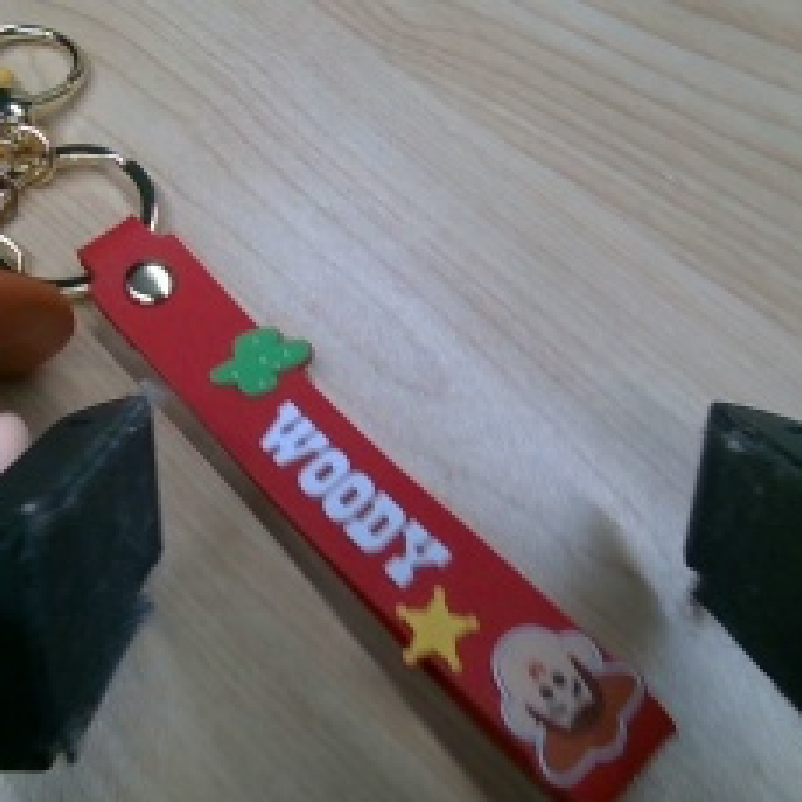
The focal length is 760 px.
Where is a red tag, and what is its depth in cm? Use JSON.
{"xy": [565, 709], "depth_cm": 9.6}
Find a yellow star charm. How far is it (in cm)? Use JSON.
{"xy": [439, 628], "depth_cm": 10.0}
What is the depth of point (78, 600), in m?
0.071
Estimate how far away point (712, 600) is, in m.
0.092
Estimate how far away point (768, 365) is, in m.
0.126
